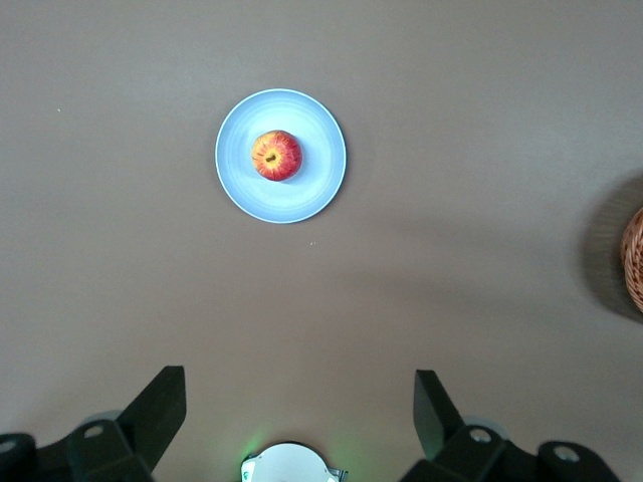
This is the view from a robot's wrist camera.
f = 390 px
Wrist image vertical direction from the tool axis for the apple	Up
the apple left-right relation to gripper	Left
gripper advance to level with the apple	405 mm
